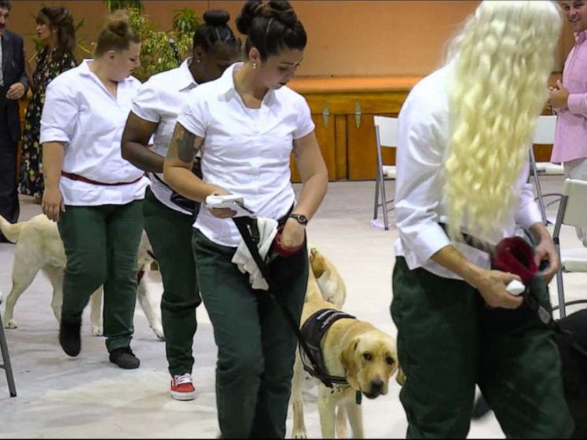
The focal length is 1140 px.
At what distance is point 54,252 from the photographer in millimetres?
5281

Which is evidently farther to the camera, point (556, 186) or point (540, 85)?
point (556, 186)

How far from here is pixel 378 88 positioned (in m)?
10.3

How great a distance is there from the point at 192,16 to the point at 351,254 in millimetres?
3001

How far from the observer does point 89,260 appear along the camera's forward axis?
4.55 meters

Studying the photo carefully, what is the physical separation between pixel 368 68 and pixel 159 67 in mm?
4305

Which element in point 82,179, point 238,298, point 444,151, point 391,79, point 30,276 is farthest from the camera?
point 391,79

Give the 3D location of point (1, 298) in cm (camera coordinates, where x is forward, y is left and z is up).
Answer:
(448, 113, -31)

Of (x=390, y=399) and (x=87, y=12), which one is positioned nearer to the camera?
(x=390, y=399)

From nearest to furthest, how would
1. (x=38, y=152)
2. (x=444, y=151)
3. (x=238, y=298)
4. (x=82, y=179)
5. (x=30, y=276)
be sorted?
1. (x=444, y=151)
2. (x=238, y=298)
3. (x=82, y=179)
4. (x=30, y=276)
5. (x=38, y=152)

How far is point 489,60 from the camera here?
7.60 ft

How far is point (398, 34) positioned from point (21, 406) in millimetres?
8710

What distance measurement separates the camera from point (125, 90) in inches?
182

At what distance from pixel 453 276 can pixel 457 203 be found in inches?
6.1

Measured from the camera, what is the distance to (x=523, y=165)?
242cm

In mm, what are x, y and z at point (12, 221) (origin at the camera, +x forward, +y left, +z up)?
(8035, 1956, -14)

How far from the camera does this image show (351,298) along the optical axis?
234 inches

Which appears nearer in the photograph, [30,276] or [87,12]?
[30,276]

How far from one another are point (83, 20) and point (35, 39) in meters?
0.88

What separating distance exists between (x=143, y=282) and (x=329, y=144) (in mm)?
5217

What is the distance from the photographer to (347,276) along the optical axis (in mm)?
6466

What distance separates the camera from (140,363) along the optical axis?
477 cm

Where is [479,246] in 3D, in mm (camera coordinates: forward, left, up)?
(2390, -391, -55)
